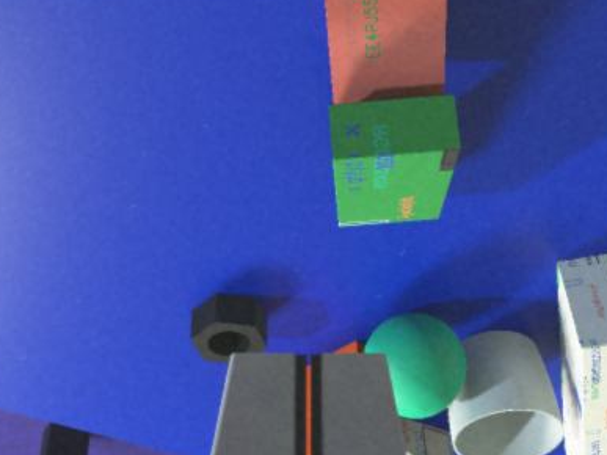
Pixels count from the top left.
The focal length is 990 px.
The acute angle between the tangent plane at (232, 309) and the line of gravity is 0°.
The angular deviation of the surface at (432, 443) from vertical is 0°.
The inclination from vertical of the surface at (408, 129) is 28°.
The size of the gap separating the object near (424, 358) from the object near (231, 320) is 2.2 in.
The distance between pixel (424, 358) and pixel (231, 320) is 4.3 in.
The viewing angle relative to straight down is 49°.
